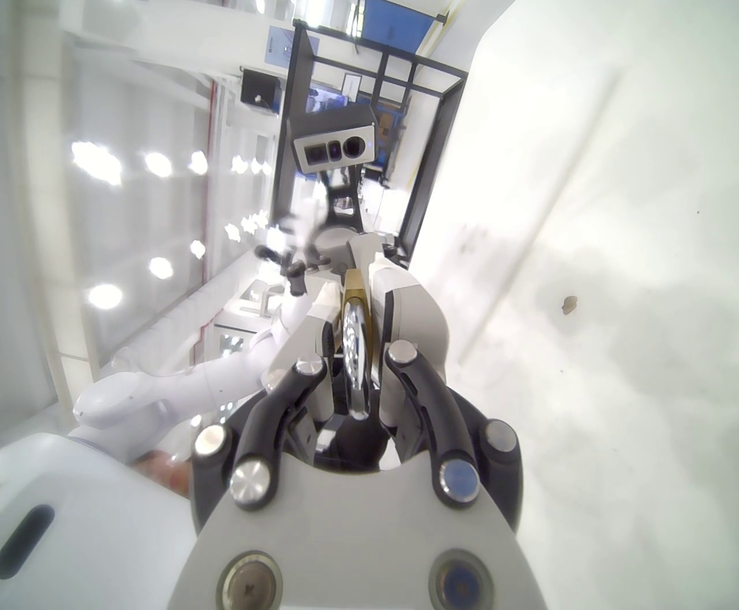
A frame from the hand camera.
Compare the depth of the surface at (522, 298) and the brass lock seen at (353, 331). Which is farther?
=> surface at (522, 298)
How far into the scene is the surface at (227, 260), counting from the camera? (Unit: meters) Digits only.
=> 5.818
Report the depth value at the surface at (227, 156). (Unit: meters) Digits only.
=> 4.909
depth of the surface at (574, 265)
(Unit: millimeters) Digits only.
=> 197
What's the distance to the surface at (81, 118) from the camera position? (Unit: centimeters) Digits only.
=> 284.7
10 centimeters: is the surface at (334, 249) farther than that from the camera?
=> Yes.
